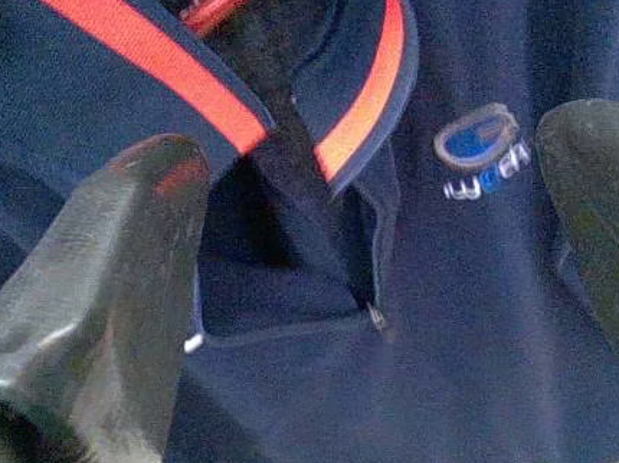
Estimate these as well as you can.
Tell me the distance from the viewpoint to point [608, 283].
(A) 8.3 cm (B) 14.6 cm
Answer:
(A)
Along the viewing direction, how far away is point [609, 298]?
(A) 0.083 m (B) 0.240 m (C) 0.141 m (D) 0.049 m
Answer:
(A)
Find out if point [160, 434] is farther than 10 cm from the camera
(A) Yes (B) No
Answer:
(B)
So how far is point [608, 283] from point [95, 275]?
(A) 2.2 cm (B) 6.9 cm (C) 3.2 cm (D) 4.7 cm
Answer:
(B)
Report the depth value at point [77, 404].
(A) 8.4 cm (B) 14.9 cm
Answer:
(A)
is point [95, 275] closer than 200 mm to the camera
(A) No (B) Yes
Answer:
(B)
